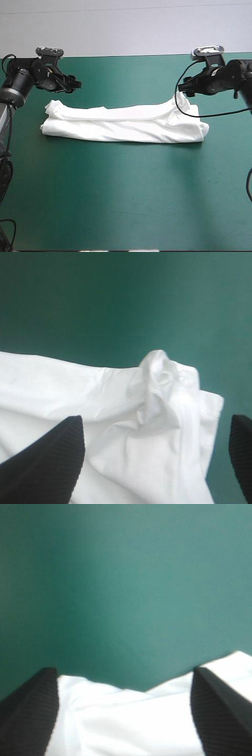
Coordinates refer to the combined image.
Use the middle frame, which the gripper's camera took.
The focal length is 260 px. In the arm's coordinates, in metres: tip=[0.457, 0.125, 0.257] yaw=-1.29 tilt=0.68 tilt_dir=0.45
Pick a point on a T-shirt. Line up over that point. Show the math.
T-shirt: pixel (163, 388)
Where the gripper would land: (171, 441)
Error right in the image ~ -0.008 m
Error up in the image ~ 0.054 m
Image right, in the arm's axes = (cos(yaw), sin(yaw)) = (cos(-1.29), sin(-1.29)) = (0.277, -0.961)
Image up, in the arm's axes = (-sin(yaw), cos(yaw)) = (0.961, 0.277)
Move = error right * image right + error up * image up = -0.008 * (0.277, -0.961) + 0.054 * (0.961, 0.277) = (0.050, 0.023) m
Goal = tip + move = (0.457, 0.125) + (0.050, 0.023) = (0.507, 0.148) m
Distance to move = sqrt(0.050**2 + 0.023**2) = 0.055 m
Already lined up (within 0.02 m)? 0.055 >= 0.02, so no
